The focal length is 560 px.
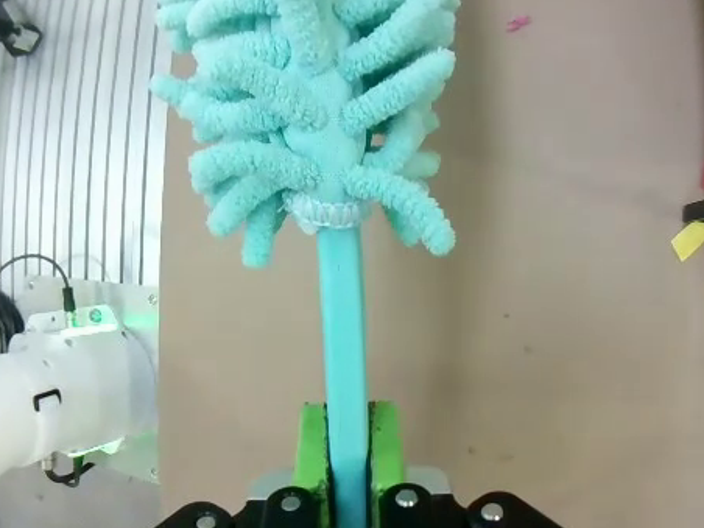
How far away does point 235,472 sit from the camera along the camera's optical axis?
42.8cm

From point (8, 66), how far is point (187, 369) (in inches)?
23.12

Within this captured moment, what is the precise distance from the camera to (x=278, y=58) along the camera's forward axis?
9.9cm

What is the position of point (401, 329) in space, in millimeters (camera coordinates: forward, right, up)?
(385, 34, -45)

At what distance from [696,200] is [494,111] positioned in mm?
150

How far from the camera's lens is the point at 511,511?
3.90 inches

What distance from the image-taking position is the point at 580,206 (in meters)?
0.347

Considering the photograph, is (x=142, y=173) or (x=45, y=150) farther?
(x=45, y=150)

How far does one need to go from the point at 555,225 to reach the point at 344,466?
10.87 inches

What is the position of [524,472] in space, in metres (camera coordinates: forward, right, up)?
(0.361, 0.122, -0.144)

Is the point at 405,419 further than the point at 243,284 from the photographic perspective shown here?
No

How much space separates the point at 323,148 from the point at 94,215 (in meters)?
0.617

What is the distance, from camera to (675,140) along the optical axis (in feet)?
1.065

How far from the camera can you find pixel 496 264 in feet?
1.196

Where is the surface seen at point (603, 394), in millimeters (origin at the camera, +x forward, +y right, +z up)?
(344, 170, -86)

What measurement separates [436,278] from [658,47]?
225 millimetres

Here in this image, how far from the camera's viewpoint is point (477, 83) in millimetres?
363

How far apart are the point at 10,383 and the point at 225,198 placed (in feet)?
1.479

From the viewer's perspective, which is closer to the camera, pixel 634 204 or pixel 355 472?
pixel 355 472

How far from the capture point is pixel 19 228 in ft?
2.234

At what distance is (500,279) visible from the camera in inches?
14.34

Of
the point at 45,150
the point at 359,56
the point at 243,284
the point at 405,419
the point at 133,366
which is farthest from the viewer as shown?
the point at 45,150

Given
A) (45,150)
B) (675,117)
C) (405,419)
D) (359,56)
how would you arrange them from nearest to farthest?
(359,56)
(675,117)
(405,419)
(45,150)
